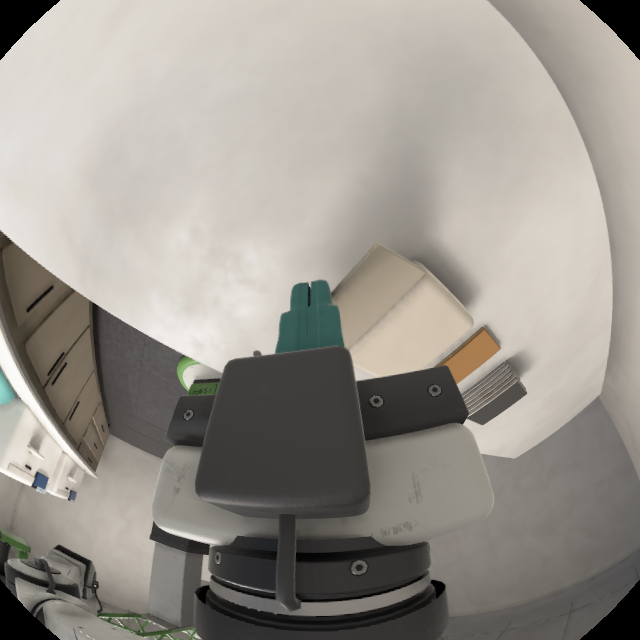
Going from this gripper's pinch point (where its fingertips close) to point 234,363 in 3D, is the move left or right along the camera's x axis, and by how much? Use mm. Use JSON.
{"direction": "left", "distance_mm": 16}

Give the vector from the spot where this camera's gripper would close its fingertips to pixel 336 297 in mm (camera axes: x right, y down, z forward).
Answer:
(15, -2, 8)

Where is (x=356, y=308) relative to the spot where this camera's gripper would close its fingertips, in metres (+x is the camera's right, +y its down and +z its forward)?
(0.035, 0.003, 0.048)

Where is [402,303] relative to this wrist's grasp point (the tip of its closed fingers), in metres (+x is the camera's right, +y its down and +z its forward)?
(0.097, -0.006, 0.111)

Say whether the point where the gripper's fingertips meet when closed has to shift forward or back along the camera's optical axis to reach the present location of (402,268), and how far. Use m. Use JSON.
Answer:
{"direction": "forward", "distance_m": 0.035}

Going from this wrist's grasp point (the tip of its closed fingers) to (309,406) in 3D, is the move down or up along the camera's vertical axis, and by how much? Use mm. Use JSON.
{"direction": "down", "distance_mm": 29}

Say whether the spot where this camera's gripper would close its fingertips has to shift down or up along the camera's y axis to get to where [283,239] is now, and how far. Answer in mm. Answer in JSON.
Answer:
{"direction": "up", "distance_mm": 79}

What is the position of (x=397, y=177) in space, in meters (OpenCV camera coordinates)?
(0.083, -0.153, 0.227)

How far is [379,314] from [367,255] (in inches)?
5.04

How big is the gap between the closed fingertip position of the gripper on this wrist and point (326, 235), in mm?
139

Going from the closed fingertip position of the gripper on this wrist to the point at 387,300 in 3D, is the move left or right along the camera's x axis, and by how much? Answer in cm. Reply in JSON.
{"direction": "right", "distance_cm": 7.1}

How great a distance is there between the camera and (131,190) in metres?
0.212

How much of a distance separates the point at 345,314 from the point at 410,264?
70mm

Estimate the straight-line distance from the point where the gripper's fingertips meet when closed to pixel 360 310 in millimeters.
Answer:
71

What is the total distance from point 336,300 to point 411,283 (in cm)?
11.3

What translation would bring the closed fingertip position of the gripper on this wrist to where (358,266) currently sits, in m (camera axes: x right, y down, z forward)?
(0.028, -0.020, -0.008)

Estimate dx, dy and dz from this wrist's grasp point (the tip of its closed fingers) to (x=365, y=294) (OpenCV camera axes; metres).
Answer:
(0.040, -0.007, 0.034)

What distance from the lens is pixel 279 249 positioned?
0.910 ft

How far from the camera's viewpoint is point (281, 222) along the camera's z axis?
0.845 feet

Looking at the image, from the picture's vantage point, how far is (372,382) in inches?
2.84
